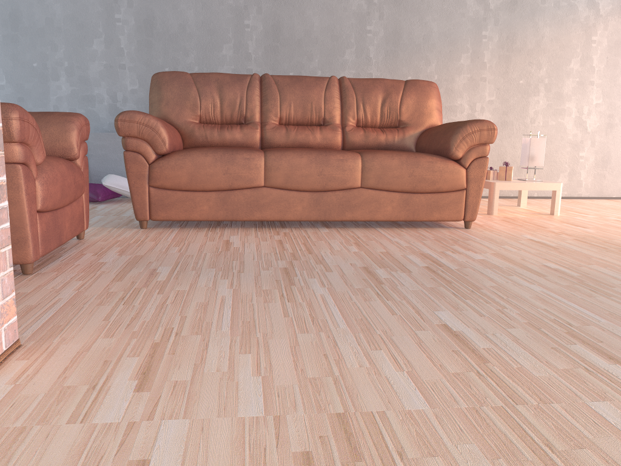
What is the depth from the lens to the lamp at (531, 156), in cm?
410.9
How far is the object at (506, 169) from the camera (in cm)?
407.0
